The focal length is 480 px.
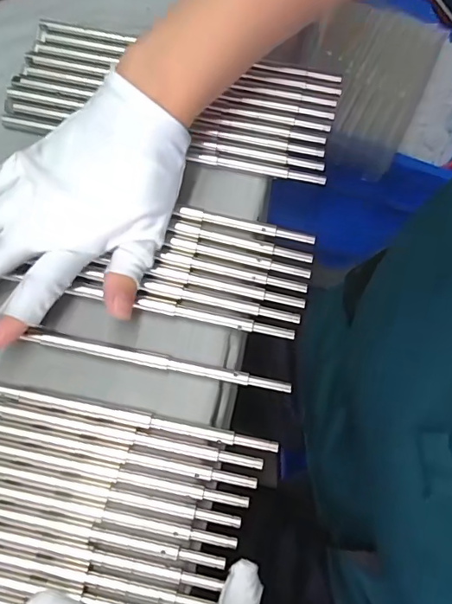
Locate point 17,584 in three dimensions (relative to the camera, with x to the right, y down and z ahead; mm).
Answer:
(-103, 140, 232)

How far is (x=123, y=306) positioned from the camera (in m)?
0.26

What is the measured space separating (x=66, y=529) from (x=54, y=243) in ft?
0.49

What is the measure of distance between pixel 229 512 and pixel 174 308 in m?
0.11

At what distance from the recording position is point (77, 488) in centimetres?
24.7

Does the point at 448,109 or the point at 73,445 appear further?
the point at 448,109

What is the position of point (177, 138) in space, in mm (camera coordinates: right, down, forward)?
(-27, -91, 265)

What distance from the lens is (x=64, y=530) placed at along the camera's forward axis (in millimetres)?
241

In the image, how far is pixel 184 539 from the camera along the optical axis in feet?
0.80

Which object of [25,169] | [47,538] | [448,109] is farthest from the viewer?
[448,109]

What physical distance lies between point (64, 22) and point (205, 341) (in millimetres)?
248

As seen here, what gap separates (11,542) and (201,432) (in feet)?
0.36

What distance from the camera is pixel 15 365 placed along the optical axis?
0.878 ft

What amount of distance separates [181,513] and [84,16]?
1.088 ft

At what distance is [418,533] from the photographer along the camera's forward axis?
20.4 cm

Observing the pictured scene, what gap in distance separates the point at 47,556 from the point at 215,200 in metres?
0.22

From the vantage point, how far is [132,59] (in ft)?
0.82

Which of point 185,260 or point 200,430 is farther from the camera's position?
point 185,260

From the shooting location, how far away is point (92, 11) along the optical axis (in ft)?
1.10

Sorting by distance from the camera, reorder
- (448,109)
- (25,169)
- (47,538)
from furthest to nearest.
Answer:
(448,109), (25,169), (47,538)

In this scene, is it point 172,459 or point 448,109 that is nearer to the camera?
point 172,459

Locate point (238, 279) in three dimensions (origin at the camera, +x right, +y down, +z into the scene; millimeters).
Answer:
(7, -13, 286)

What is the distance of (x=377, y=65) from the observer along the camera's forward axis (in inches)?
28.08
